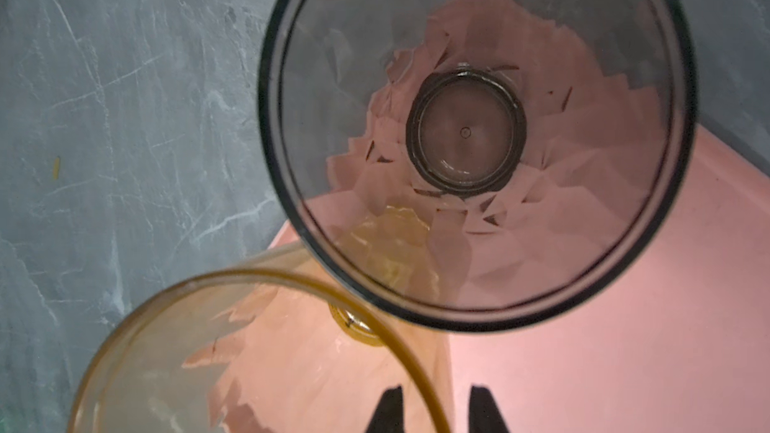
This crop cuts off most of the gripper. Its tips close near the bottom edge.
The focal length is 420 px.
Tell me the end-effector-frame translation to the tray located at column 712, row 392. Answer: 14.8 centimetres to the right, then 10.3 centimetres down, then 8.5 centimetres forward
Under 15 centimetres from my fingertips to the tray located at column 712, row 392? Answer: no
